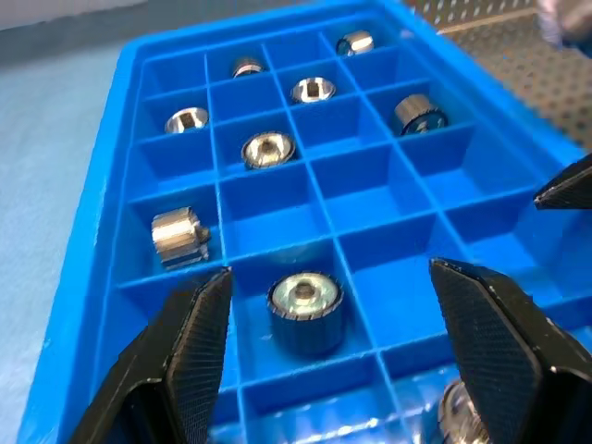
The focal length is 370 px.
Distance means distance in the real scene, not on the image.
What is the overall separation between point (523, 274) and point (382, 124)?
4.42 inches

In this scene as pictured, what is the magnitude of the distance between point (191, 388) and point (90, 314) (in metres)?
0.085

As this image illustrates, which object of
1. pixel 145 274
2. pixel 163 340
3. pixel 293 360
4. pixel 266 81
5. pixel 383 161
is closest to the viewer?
pixel 163 340

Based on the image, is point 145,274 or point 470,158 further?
point 470,158

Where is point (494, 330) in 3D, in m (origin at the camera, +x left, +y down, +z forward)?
(-0.040, 0.021, 0.073)

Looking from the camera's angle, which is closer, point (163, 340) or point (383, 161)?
point (163, 340)

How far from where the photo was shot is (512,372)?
6.8cm

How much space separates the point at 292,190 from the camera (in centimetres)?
21.4

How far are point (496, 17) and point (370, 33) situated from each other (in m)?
0.171

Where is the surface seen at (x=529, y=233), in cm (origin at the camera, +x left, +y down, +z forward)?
(-11.5, 0.4, 17.9)

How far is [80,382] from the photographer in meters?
0.118

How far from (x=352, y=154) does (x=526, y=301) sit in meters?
0.146

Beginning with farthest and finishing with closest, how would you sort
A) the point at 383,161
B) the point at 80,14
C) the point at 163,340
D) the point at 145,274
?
the point at 80,14 > the point at 383,161 > the point at 145,274 > the point at 163,340

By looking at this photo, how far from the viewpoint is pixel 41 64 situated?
1.379ft

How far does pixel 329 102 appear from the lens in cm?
24.0

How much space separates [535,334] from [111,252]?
0.159 m

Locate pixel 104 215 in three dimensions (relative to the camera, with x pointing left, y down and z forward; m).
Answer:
(0.088, -0.004, 0.166)

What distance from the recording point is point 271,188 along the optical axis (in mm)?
210

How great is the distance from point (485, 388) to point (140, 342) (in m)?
0.072

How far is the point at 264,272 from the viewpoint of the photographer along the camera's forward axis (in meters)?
0.174

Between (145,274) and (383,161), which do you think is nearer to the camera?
(145,274)

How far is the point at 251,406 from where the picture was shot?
5.47 inches

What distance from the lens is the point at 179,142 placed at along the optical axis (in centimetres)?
23.5
